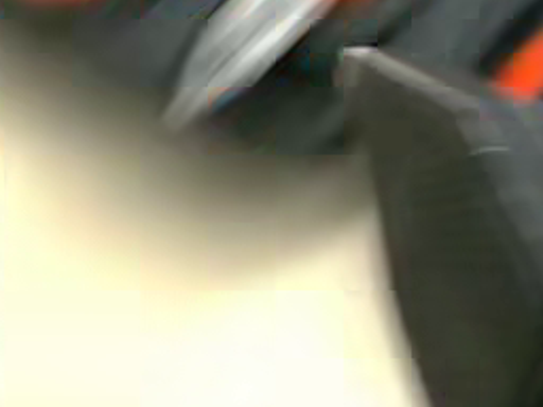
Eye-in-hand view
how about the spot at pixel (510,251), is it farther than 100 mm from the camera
no
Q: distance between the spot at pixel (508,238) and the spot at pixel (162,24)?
~144 mm
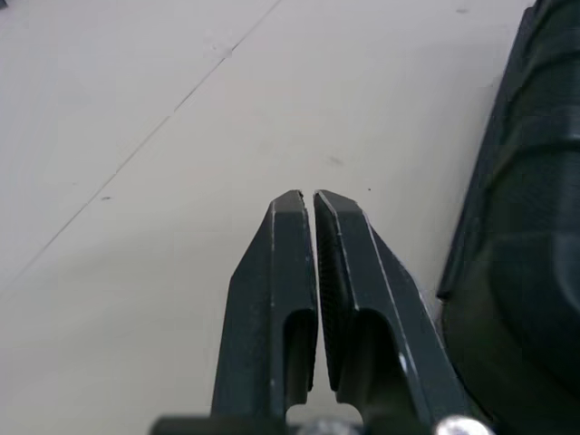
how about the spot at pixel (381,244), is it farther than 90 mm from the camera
no
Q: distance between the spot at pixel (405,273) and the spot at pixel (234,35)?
~294 mm
